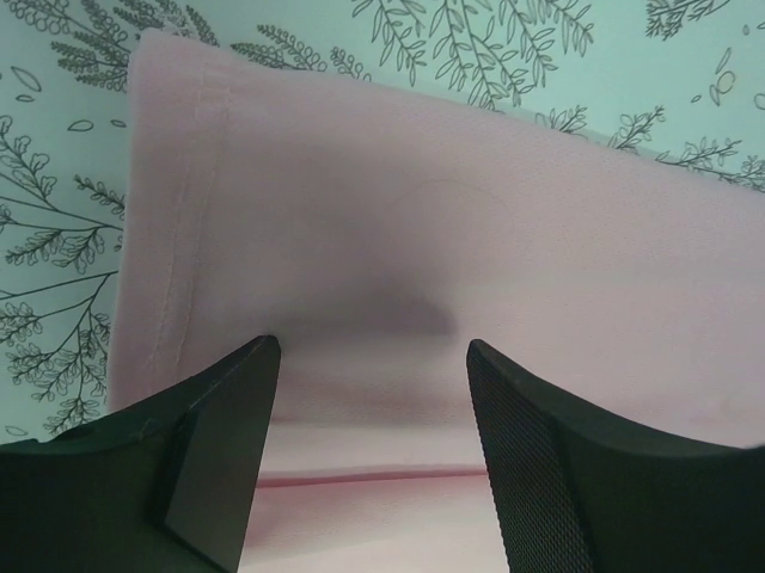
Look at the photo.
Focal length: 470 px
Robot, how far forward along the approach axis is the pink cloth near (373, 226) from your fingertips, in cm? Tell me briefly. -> 1.9 centimetres from the fingertips.
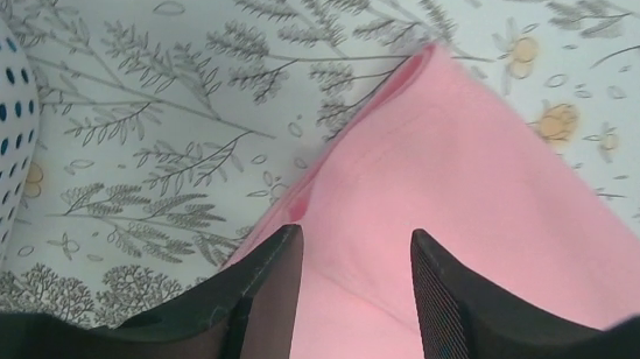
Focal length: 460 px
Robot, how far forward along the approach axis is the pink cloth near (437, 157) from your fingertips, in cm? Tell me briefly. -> 6.2 centimetres from the fingertips.
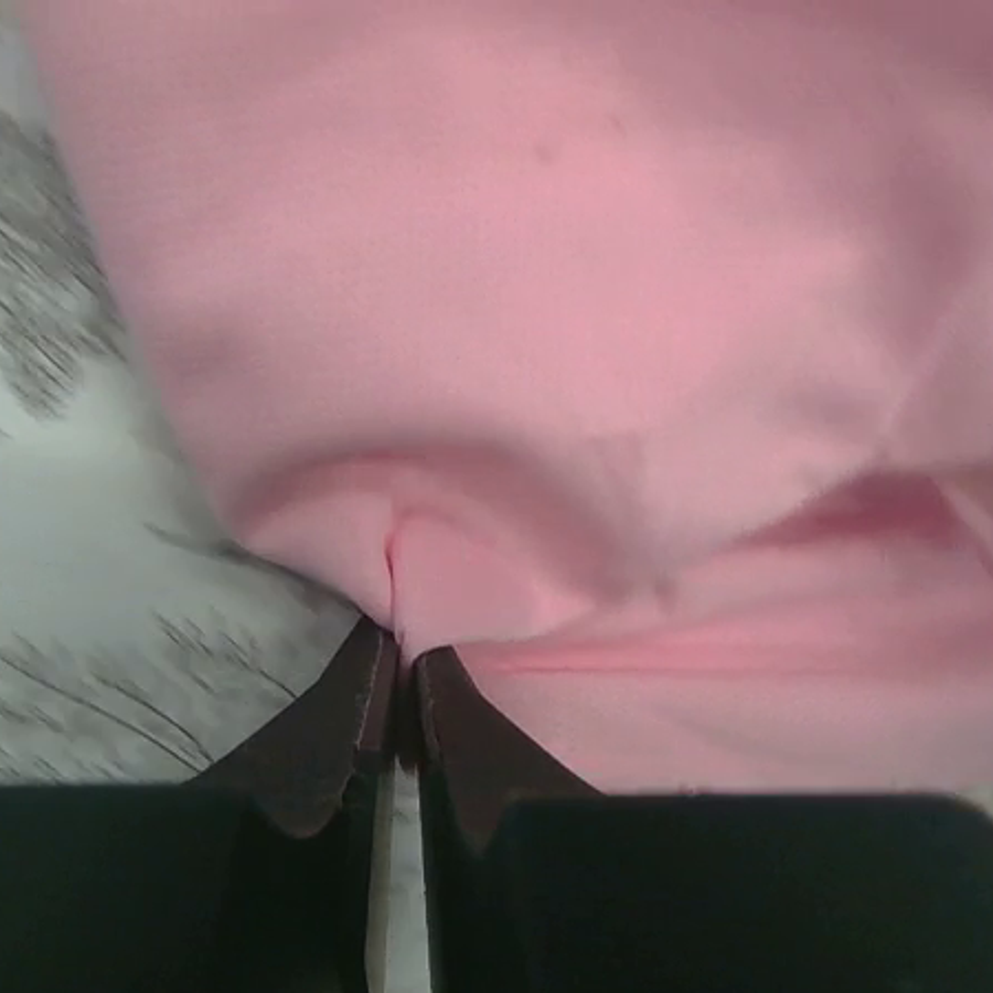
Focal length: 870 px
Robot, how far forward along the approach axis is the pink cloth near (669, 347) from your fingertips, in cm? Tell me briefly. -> 2.5 centimetres from the fingertips.
